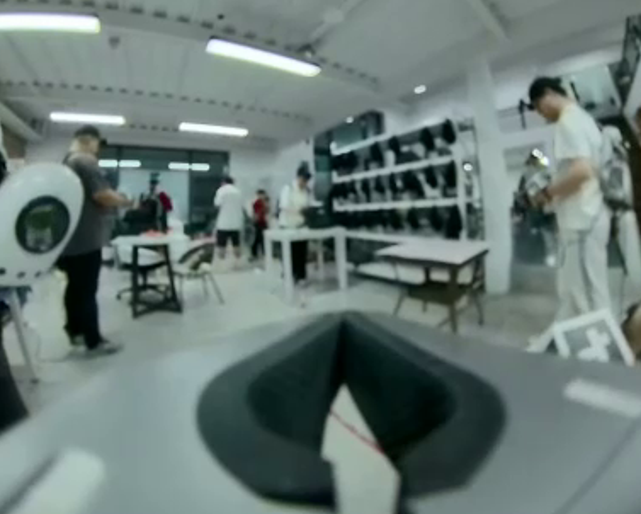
Identify whichever of the surface at <499, 131> and the surface at <203, 165> lies farther from the camera. Answer in a sentence. In terms of distance to the camera, between the surface at <499, 131> and the surface at <203, 165> the larger belongs to the surface at <203, 165>.
Range to the surface at <551, 9>, in feet? Answer in a sentence. The picture puts the surface at <551, 9> at a depth of 3.7 ft.
how far away is the surface at <124, 312> from the camera in this shot
I need it in feet. Answer in a sentence. Seen from the camera, the surface at <124, 312> lies at a depth of 7.8 ft.
I need to know if the surface at <174, 169> is closer than 7 ft to the camera. Write 1 for yes and 0 for no. 0
